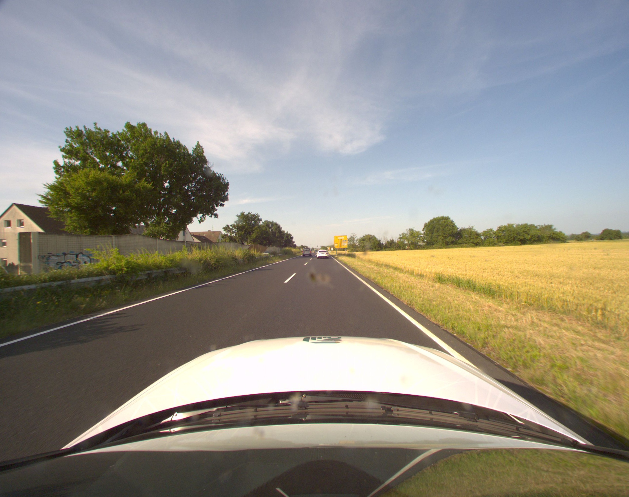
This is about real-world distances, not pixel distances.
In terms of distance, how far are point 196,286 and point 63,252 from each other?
54.0ft

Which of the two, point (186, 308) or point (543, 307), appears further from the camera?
point (543, 307)

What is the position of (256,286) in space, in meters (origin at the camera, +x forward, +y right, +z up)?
(9.75, -2.61, -1.63)

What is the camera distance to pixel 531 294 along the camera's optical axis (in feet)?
26.2

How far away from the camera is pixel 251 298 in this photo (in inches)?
295

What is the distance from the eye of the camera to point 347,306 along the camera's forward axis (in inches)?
247

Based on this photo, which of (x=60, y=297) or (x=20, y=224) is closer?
(x=60, y=297)

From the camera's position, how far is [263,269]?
1802cm

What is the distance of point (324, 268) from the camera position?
62.2ft

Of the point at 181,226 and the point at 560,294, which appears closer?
the point at 560,294

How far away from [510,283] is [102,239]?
99.1 feet

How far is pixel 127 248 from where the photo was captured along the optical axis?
24092mm

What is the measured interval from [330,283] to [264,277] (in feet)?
14.4

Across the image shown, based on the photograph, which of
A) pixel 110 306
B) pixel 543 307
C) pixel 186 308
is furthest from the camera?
pixel 543 307

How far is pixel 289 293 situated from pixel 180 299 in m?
3.48

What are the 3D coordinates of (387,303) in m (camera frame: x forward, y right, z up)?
(6.42, 1.88, -1.52)

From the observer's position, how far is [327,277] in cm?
1293

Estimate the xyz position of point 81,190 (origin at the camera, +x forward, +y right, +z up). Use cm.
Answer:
(2218, -2241, 523)

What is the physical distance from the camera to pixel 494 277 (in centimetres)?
1221

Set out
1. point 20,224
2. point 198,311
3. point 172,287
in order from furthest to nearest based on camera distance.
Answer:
point 20,224 > point 172,287 > point 198,311

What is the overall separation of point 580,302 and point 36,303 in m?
14.4

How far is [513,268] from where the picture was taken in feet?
51.8

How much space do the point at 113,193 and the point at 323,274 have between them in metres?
25.9
